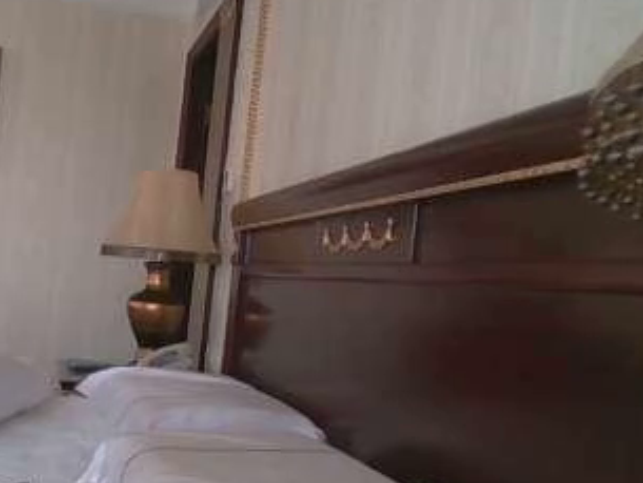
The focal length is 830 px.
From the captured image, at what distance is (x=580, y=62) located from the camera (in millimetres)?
1147

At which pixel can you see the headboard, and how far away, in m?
[471, 330], 1.226 m

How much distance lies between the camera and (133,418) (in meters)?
1.678

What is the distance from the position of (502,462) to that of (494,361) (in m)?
0.135

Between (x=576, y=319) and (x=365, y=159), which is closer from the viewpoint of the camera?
(x=576, y=319)

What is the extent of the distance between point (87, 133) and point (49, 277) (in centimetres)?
76.1

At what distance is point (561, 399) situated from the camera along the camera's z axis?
1.012m

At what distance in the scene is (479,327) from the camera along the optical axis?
1201 mm

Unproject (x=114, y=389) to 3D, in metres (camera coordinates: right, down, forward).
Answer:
(-0.509, 0.365, 1.981)

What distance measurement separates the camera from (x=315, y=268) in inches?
73.64

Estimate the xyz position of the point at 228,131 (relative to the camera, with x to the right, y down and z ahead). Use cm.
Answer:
(-35.3, -41.3, 314.8)

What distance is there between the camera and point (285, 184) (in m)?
2.344

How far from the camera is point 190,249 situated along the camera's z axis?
285.5cm

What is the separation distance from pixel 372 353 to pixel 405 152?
14.51 inches

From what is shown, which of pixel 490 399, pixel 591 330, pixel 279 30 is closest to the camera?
pixel 591 330

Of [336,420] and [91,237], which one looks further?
[91,237]

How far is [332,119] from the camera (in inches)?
80.12

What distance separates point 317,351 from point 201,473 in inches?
29.94
